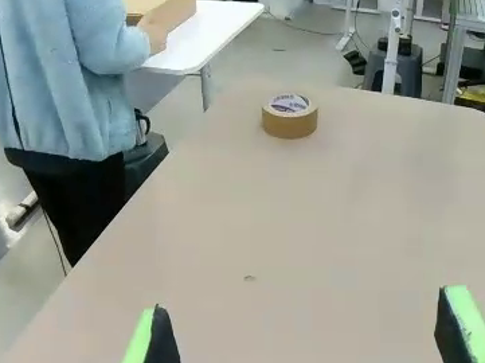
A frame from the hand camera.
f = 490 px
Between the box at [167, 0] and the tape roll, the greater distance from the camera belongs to the box.
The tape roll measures 11cm across.
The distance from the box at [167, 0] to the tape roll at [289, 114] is 69cm.
